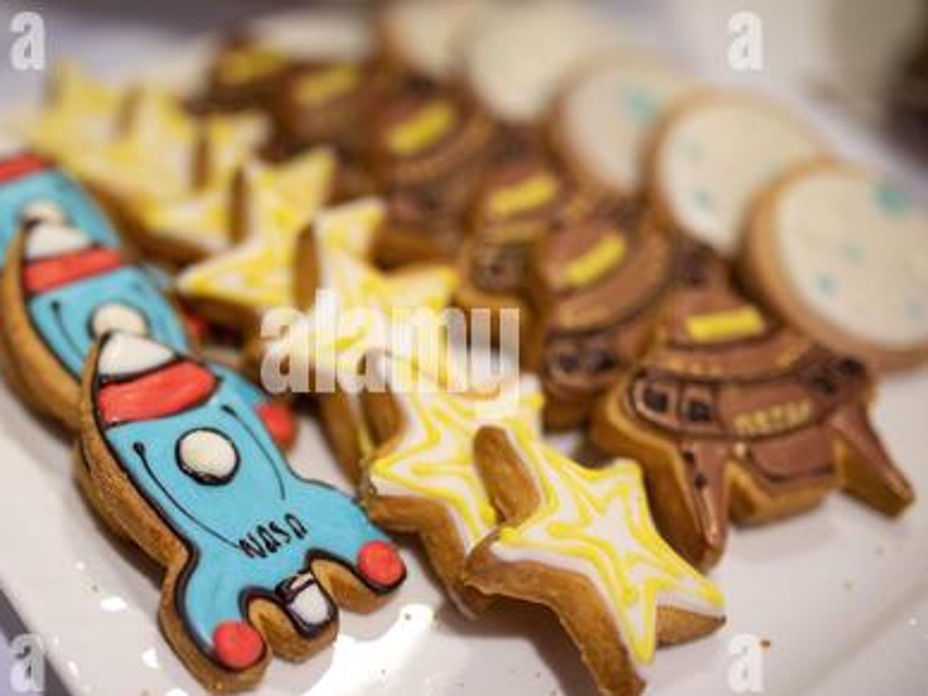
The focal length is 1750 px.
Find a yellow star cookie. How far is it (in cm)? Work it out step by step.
Position in the image: (587, 556)
Edge pixels: (477, 438), (670, 642)
Size in pixels = sqrt((670 - 477)^2 + (642 - 438)^2) = 281 px
True size: about 6.7 cm
Distance = focal length * true size / size in pixels = 1750 * 6.7 / 281 = 41.7 cm
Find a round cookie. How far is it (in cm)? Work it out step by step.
Position in the image: (723, 163)
Edge pixels: (663, 218), (780, 108)
Size in pixels = sqrt((780 - 663)^2 + (218 - 108)^2) = 161 px
True size: about 5.0 cm
Distance = focal length * true size / size in pixels = 1750 * 5.0 / 161 = 54.3 cm
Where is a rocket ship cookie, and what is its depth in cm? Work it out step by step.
Position in the image: (223, 515)
Edge pixels: (94, 352), (324, 644)
Size in pixels = sqrt((324 - 94)^2 + (644 - 352)^2) = 372 px
True size: about 8.9 cm
Distance = focal length * true size / size in pixels = 1750 * 8.9 / 372 = 41.9 cm
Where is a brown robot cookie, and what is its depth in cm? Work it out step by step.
Position in the image: (742, 424)
Edge pixels: (615, 386), (907, 481)
Size in pixels = sqrt((907 - 615)^2 + (481 - 386)^2) = 307 px
True size: about 8.1 cm
Distance = focal length * true size / size in pixels = 1750 * 8.1 / 307 = 46.2 cm
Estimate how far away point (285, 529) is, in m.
0.419
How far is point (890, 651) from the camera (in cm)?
43.2
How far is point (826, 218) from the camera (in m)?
0.520
